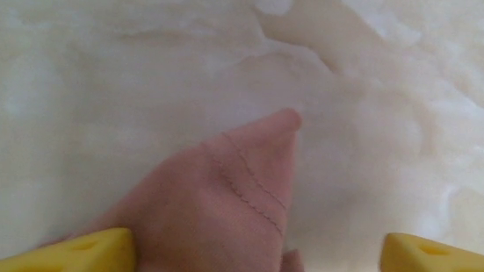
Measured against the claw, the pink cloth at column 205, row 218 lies left.
